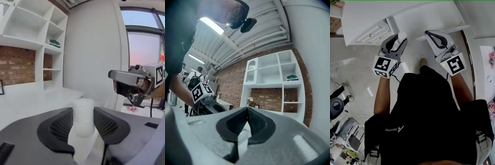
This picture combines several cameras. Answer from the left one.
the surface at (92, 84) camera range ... 38 in
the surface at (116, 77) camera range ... 6 in
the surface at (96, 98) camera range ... 37 in
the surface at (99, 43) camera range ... 32 in
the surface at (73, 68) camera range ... 44 in
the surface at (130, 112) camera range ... 26 in
